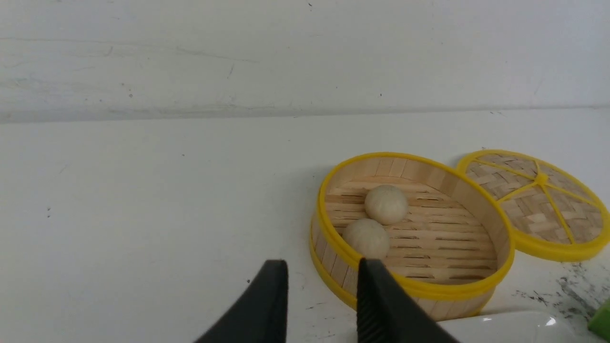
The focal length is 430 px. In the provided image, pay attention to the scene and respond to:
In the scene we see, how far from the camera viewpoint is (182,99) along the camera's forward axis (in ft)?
2.275

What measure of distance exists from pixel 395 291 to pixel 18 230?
502 millimetres

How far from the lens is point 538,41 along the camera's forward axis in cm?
80.5

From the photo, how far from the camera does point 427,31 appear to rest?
2.398 ft

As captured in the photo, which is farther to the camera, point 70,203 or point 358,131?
point 358,131

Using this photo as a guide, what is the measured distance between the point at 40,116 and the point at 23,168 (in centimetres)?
13.7

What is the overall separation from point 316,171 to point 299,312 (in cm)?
24.1

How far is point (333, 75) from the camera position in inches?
29.08

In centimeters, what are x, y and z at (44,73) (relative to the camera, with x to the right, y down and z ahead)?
(-37.4, -14.7, 61.3)

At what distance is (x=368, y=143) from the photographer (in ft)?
2.341

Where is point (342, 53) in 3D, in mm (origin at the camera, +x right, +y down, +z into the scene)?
(58, -206, 716)

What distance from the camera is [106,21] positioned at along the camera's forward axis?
1.937 feet

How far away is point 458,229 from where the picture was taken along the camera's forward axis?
1.741 feet

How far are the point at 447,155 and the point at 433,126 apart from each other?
9.5cm

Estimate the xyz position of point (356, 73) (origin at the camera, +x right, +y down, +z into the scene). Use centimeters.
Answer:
(8.5, -18.1, 74.8)

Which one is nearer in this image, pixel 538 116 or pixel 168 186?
pixel 168 186

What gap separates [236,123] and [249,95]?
0.056 metres

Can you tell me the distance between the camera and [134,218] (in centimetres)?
50.7

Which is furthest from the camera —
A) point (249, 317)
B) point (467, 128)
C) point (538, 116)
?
point (538, 116)

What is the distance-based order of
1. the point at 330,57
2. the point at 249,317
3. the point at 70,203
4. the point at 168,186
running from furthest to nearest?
the point at 330,57 → the point at 168,186 → the point at 70,203 → the point at 249,317

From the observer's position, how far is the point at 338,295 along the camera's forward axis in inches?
18.11

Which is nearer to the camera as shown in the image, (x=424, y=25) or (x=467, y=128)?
(x=424, y=25)

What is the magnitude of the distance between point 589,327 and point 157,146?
0.588 meters
